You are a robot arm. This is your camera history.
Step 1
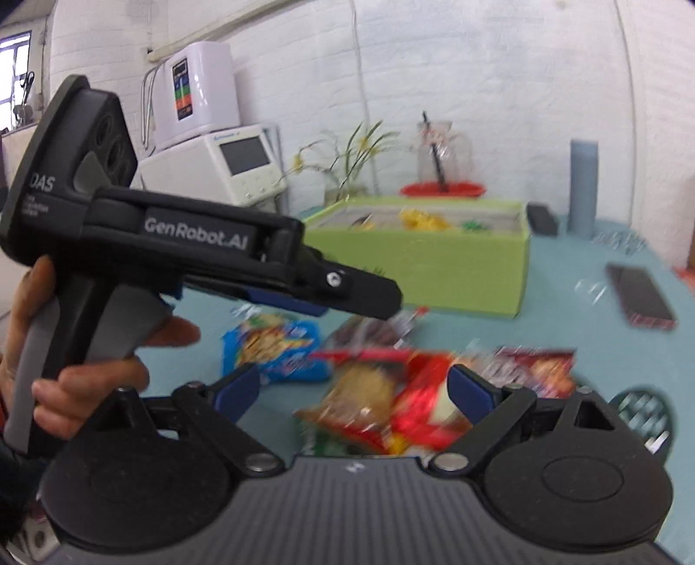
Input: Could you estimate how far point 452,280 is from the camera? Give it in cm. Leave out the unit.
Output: 32.7
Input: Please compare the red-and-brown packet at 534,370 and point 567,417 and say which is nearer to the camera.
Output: point 567,417
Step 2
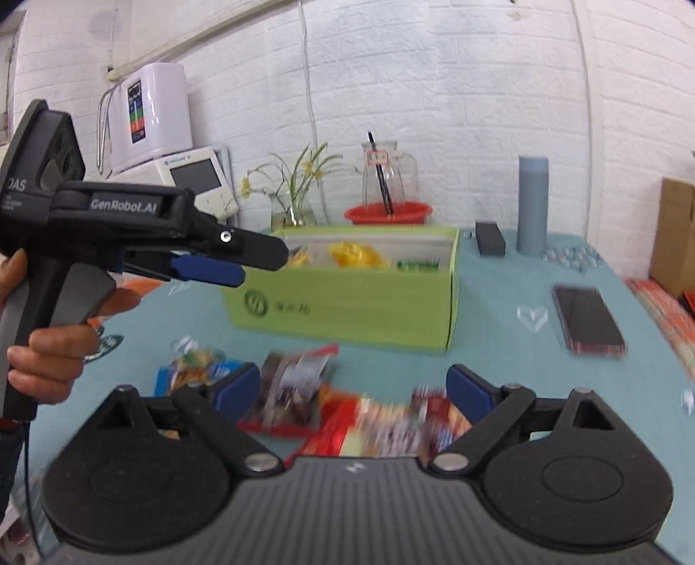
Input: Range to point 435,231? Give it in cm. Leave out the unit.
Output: 43.1
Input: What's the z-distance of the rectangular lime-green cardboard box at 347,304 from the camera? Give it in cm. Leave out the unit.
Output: 33.8
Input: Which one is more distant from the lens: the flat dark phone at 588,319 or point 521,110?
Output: point 521,110
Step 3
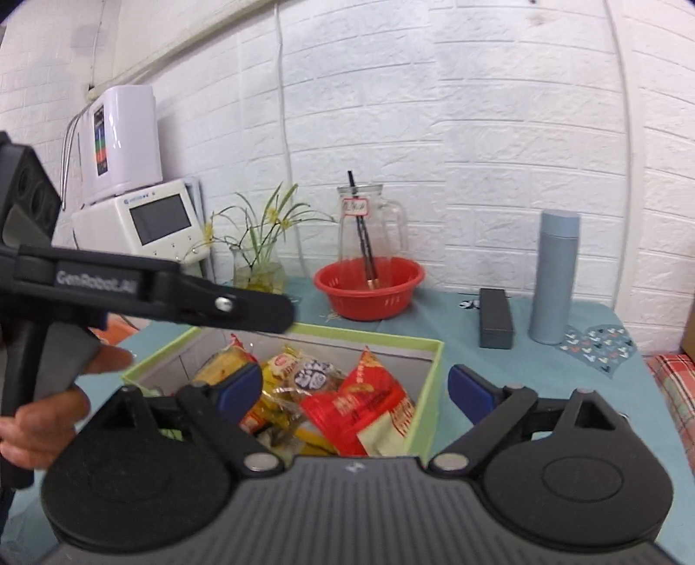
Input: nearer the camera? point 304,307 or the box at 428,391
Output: box at 428,391
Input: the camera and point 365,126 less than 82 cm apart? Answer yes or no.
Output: Yes
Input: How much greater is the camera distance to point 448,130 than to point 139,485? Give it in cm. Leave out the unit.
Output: 46.0
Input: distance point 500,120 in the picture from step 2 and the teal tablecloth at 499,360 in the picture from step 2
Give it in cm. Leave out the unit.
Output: 56.1
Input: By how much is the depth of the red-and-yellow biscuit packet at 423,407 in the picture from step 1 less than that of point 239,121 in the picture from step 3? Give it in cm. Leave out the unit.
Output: 44.4
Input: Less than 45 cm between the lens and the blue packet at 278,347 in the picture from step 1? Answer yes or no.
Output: Yes
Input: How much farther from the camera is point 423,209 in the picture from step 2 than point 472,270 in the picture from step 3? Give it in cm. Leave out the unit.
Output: 10.8
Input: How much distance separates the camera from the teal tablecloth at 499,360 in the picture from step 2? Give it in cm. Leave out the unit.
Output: 30.5
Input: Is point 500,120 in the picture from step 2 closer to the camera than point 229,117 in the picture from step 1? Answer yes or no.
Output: Yes
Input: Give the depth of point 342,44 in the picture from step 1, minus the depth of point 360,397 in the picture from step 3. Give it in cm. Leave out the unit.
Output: 45.1
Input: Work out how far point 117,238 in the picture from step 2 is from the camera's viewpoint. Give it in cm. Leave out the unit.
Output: 12.5
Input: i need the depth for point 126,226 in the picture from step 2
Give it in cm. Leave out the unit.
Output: 11.0
